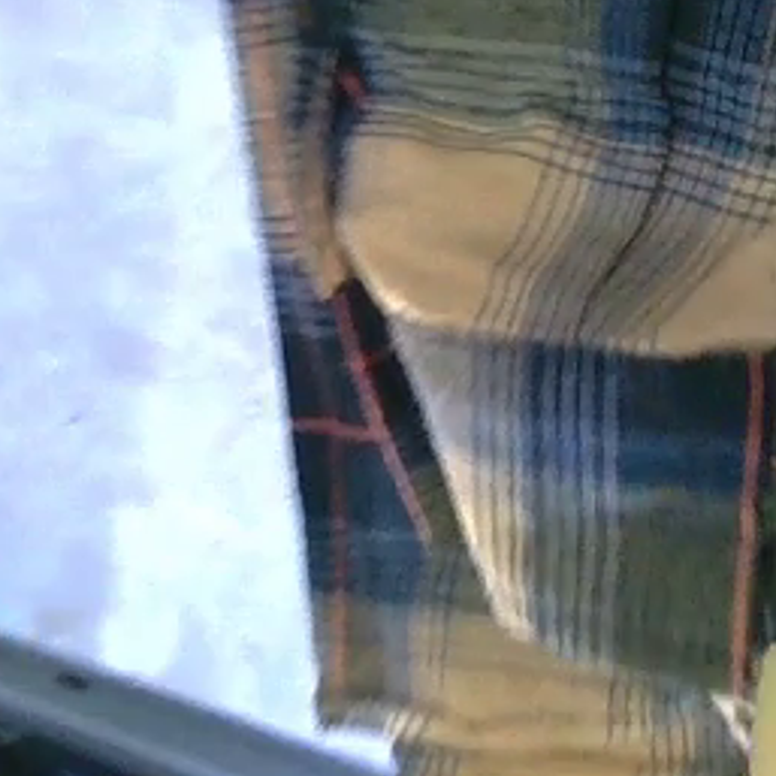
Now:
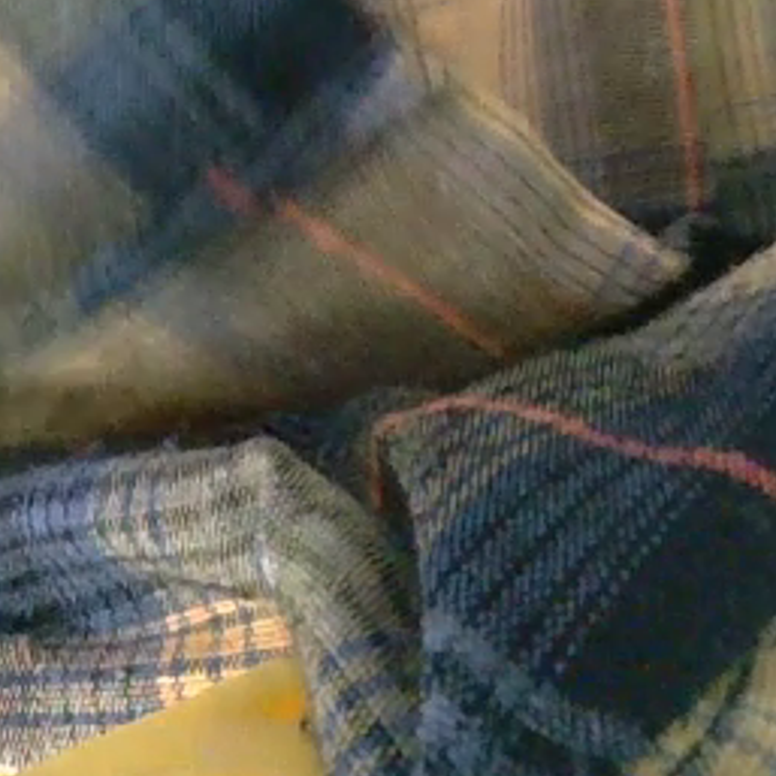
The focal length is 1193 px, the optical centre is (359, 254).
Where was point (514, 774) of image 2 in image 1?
on the gripper
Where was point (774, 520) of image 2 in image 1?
on the gripper
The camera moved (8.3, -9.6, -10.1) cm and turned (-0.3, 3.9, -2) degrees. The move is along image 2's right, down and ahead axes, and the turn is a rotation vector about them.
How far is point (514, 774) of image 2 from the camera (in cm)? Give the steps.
In image 1: it moves with the camera, so can't triangulate
Depth ≈ 7.0 cm
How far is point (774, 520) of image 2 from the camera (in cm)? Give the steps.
In image 1: it moves with the camera, so can't triangulate
Depth ≈ 8.3 cm
